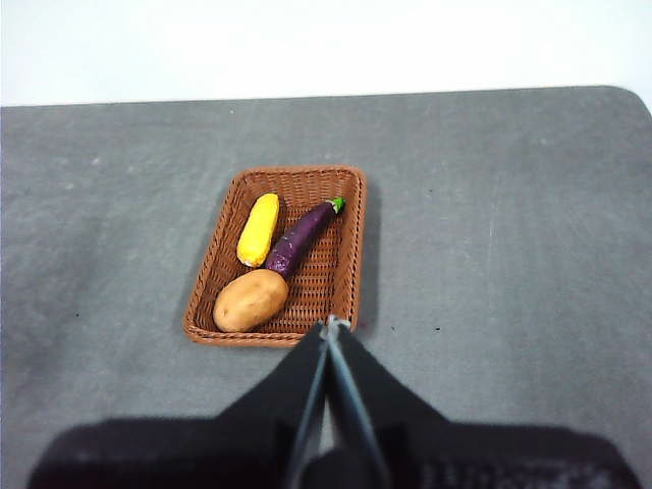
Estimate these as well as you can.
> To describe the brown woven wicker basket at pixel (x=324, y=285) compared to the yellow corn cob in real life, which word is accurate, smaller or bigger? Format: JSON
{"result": "bigger"}
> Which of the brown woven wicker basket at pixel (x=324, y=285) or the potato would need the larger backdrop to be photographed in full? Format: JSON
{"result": "the brown woven wicker basket"}
